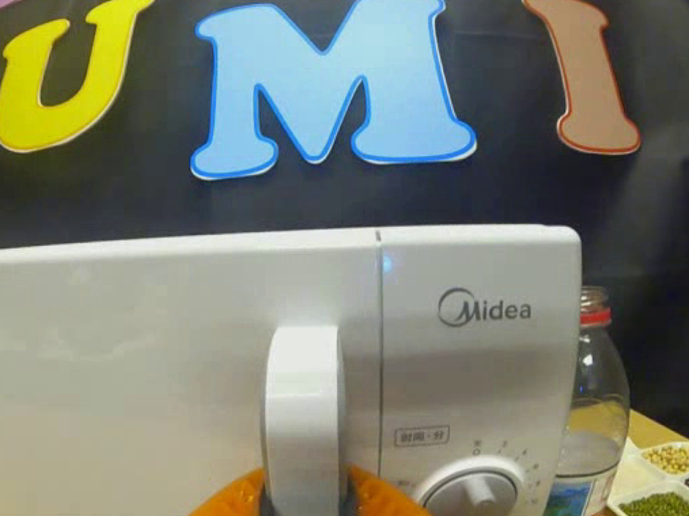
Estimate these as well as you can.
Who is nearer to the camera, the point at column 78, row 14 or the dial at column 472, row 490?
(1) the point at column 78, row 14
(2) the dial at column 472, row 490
2

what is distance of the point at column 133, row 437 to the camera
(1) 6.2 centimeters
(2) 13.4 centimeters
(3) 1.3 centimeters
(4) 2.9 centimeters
2

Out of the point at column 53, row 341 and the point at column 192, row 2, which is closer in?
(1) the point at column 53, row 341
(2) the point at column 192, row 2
1

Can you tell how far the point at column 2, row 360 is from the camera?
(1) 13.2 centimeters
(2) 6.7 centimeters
1

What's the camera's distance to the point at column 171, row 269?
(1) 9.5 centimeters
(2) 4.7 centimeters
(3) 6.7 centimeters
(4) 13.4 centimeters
4

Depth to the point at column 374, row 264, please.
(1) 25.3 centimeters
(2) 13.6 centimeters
2

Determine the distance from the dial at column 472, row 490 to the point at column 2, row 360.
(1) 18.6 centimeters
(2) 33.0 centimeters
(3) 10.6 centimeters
1

